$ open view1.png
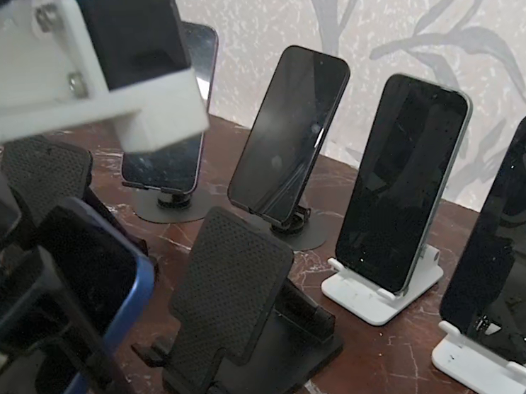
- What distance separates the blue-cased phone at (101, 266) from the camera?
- Around 174 mm.
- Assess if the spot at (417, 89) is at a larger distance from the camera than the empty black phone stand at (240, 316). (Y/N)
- Y.
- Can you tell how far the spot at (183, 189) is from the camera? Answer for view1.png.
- Estimated at 471 mm.
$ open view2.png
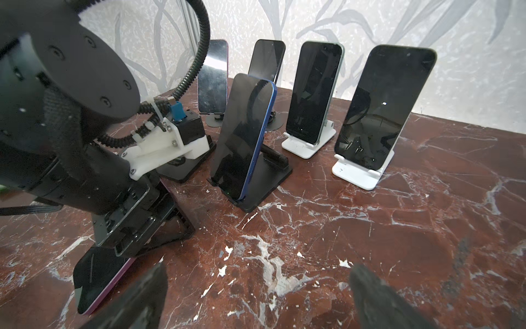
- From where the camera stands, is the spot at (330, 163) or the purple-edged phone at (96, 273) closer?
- Should be the purple-edged phone at (96, 273).
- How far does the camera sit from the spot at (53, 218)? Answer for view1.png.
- About 205 mm from the camera.
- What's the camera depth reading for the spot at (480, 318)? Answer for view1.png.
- It's about 307 mm away.
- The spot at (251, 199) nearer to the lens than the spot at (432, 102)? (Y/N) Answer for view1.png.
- N.
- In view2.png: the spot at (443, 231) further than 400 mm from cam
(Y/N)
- N.
